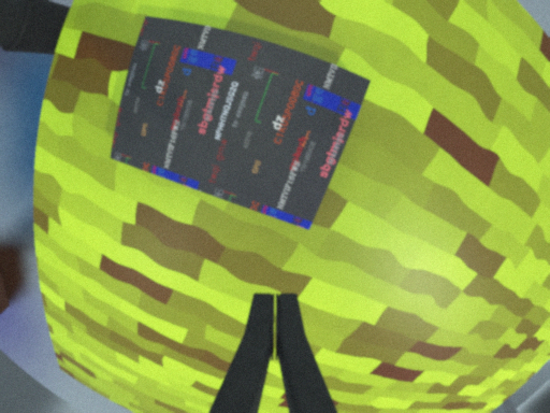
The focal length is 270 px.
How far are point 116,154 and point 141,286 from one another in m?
0.193

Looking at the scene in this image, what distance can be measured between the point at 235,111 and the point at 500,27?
1.052ft

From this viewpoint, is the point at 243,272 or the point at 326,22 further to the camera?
the point at 243,272

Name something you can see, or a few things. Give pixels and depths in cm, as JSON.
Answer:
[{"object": "book", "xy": [235, 117], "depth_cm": 21.9}]

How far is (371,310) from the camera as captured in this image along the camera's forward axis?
32.2 cm

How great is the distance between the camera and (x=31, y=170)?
1128 millimetres

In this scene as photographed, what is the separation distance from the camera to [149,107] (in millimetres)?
219

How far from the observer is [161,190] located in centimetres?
28.3

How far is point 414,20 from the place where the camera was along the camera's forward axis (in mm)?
202

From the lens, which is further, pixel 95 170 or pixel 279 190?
pixel 95 170

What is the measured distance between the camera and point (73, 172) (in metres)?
0.283

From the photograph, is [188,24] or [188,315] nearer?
[188,24]

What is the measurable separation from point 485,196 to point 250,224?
0.283m

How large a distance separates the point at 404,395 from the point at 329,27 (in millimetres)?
608

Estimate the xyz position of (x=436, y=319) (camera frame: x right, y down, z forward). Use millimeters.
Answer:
(238, 167, 326)

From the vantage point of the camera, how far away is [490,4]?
0.581ft

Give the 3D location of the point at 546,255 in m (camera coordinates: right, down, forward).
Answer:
(0.445, 0.080, 0.279)

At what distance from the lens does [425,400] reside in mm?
413
